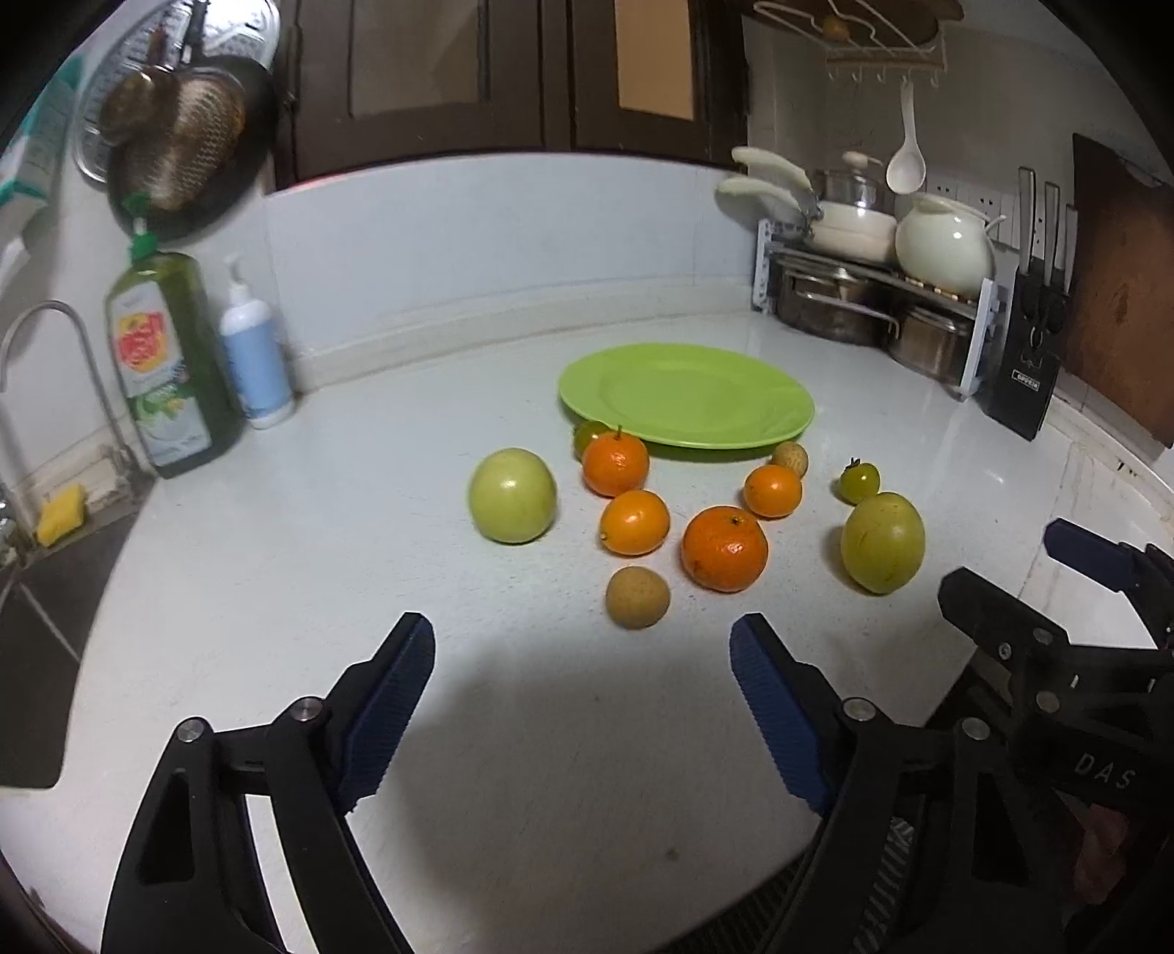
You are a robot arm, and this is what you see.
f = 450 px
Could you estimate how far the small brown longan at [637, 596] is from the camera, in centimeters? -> 18.3
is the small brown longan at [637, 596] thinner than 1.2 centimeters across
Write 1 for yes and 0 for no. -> 0
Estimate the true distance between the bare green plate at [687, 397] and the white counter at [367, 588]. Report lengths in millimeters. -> 294
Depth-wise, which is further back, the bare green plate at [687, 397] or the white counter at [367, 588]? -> bare green plate
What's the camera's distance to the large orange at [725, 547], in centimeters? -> 19.2
